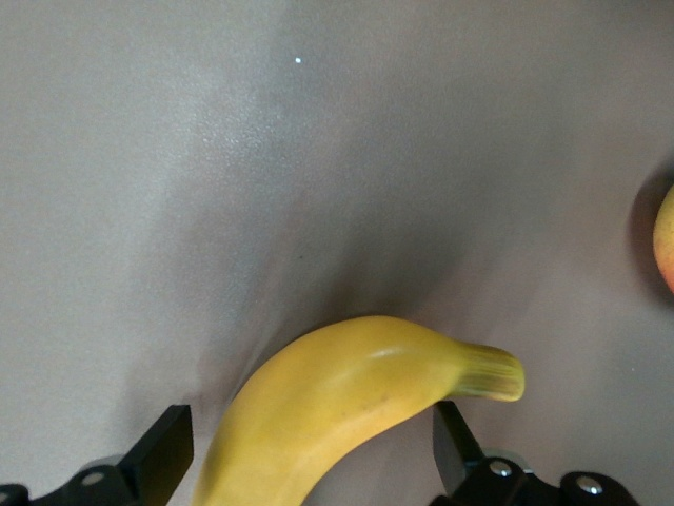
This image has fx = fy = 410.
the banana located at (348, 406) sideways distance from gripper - Right by 1.3 cm
